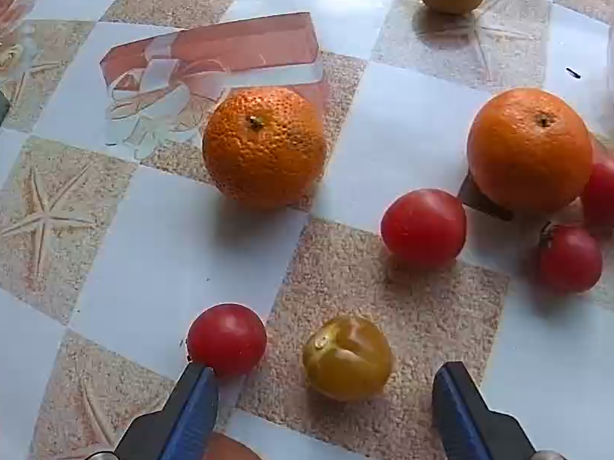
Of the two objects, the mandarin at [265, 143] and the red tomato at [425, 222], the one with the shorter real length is the red tomato.
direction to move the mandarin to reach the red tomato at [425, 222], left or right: right
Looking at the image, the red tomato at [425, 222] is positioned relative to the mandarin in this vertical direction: down.
